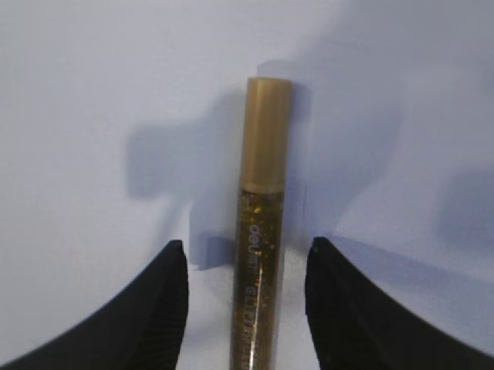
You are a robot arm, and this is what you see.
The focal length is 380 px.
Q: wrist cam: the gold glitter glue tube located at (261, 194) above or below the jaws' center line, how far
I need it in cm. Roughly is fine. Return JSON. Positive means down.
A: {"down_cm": -2}
